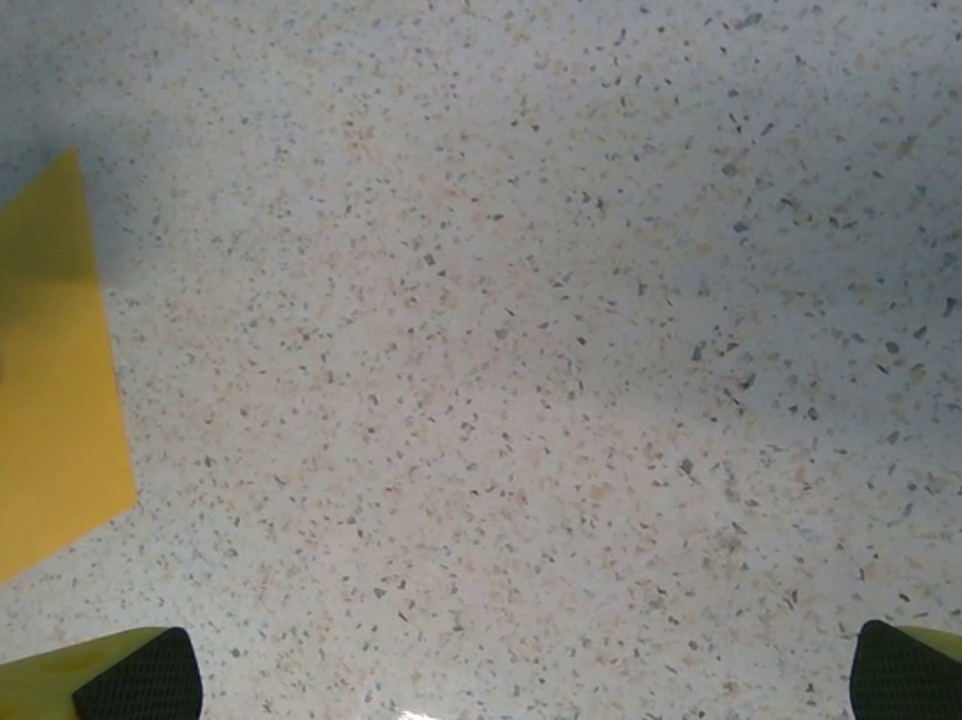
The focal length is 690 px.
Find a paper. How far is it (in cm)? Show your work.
Location: (41, 442)
Opposite edges: (43, 172), (43, 557)
Apparent size = 557 - 172 = 385 px
Physical size: about 19.8 cm
Depth = focal length * physical size / apparent size = 690 * 19.8 / 385 = 35.5 cm
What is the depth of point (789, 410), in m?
0.178
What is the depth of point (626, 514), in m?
0.194
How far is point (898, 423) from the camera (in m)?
0.167
